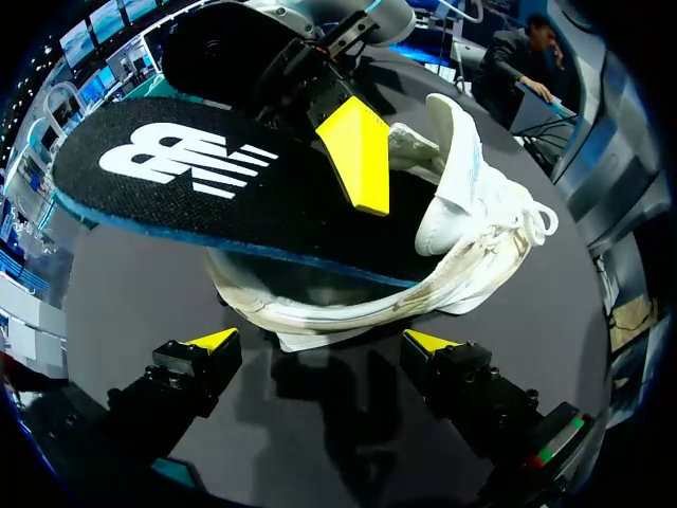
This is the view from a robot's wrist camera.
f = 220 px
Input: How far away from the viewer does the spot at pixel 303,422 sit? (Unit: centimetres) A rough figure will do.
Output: 15 centimetres
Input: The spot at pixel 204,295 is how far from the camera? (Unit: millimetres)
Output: 198 millimetres
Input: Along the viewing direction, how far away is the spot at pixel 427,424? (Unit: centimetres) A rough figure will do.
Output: 13 centimetres
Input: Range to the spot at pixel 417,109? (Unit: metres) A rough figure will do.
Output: 0.31 metres
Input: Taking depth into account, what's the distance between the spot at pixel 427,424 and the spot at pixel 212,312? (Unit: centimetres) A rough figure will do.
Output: 22 centimetres
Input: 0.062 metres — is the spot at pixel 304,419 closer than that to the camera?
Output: No
